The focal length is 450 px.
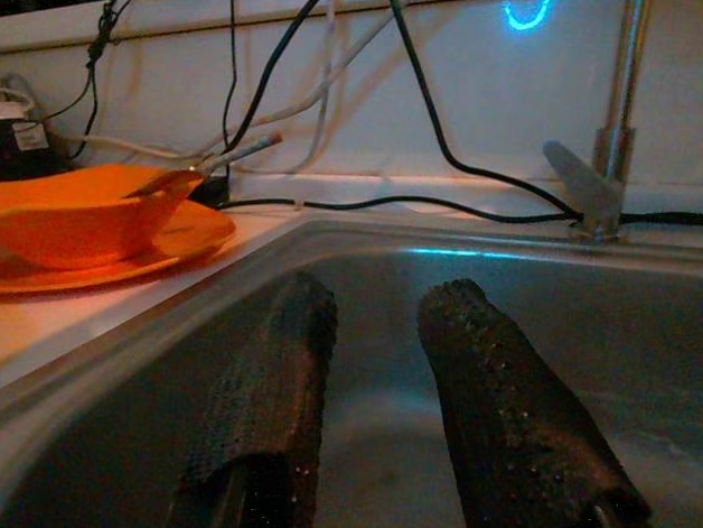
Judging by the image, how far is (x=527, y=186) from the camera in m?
0.39

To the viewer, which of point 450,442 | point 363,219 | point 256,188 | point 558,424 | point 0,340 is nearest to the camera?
point 558,424

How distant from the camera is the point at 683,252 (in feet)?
1.08

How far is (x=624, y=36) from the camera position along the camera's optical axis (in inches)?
12.61

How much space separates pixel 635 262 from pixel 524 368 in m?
0.32

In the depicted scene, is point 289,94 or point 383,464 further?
point 289,94

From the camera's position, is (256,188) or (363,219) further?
(256,188)

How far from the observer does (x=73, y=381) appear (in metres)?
0.21

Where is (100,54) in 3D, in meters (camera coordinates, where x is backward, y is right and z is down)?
(-0.468, -0.268, -0.223)

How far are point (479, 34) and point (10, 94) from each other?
25.34 inches

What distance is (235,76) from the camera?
1.551ft

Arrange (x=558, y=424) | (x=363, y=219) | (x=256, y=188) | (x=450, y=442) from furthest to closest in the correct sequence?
(x=256, y=188) > (x=363, y=219) > (x=450, y=442) > (x=558, y=424)

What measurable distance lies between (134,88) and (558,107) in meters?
0.48

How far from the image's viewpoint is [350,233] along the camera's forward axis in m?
0.40

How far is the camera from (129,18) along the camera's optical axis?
49.4 centimetres

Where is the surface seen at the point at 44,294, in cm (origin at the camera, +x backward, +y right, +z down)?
(-30.8, -21.4, 2.1)

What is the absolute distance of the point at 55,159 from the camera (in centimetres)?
60.0

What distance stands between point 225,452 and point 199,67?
0.52 meters

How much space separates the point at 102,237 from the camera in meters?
0.32

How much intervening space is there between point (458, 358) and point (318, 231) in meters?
0.34

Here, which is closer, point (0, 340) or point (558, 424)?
point (558, 424)

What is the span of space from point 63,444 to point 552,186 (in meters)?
0.39

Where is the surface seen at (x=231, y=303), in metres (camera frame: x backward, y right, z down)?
(-0.297, -0.080, 0.026)
